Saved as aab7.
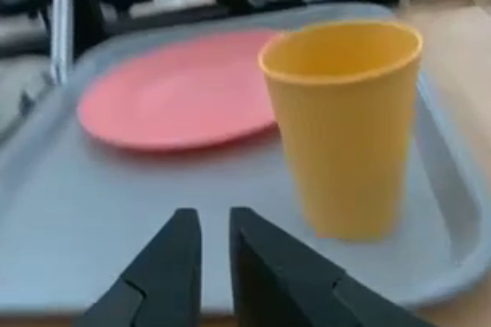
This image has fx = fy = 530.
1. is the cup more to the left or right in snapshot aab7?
Right
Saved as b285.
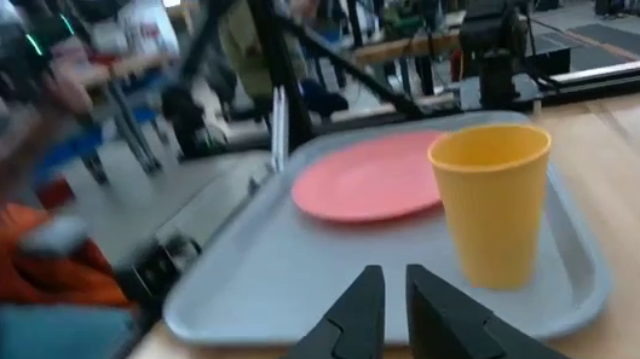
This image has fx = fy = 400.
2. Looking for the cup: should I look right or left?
Right
